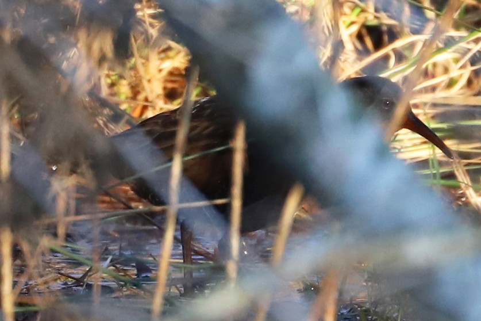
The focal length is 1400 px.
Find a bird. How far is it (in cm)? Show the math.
Location: (218, 155)
Edge pixels: (118, 178), (416, 117)
Size in pixels = √((416 − 118)² + (178 − 117)²) = 304 px
Actual size ≈ 20.6 cm
Depth = focal length × actual size ÷ size in pixels = 1400 × 20.6 ÷ 304 = 94.9 cm
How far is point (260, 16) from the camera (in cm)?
55.7
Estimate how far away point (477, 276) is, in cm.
52.6
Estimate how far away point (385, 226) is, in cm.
53.5
